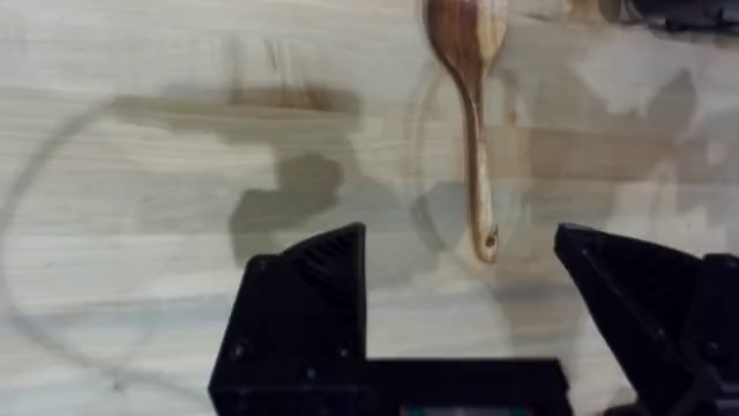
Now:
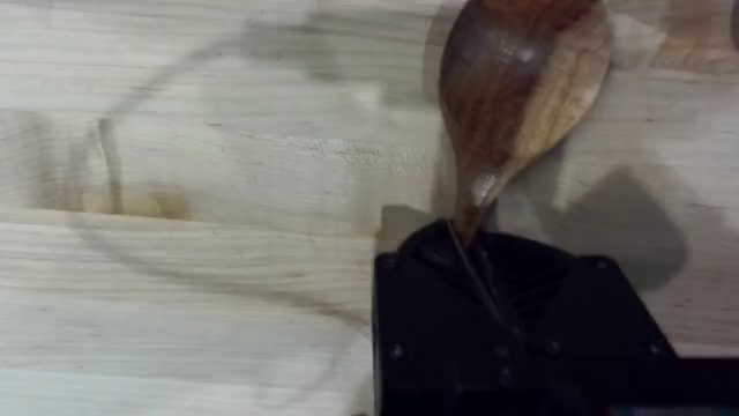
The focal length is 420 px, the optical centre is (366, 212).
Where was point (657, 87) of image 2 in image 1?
[570, 32]
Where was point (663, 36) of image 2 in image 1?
[571, 6]
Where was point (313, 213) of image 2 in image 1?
[405, 104]
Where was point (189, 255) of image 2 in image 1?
[329, 135]
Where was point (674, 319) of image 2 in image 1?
[590, 164]
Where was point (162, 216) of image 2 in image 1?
[312, 107]
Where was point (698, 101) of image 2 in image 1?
[588, 40]
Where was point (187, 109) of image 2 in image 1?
[331, 35]
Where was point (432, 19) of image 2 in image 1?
out of view
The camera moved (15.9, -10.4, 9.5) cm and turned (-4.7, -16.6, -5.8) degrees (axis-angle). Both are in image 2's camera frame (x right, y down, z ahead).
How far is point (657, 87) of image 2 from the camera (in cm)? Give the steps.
Match in image 1: (570, 32)
Lens distortion: small
With the camera's turn undone = (570, 32) rotated by (4.7, 16.6, 5.8) degrees = (792, -24)
Disparity in x = 792 - 657 = 135 px
Pixels from centre = 792 - 366 = 426 px
Depth = (focal length * move right - pixels from centre * move ahead) / disparity = (420 * 15.9 - 426 * 9.5) / 135 = (6678 - 4047) / 135 = 2631 / 135 = 19.5 cm
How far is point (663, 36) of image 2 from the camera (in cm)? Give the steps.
Match in image 1: (571, 6)
Lens distortion: small
With the camera's turn undone = (571, 6) rotated by (4.7, 16.6, 5.8) degrees = (800, -59)
Disparity in x = 800 - 663 = 137 px
Pixels from centre = 800 - 366 = 434 px
Depth = (focal length * move right - pixels from centre * move ahead) / disparity = (420 * 15.9 - 434 * 9.5) / 137 = (6678 - 4123) / 137 = 2555 / 137 = 18.6 cm
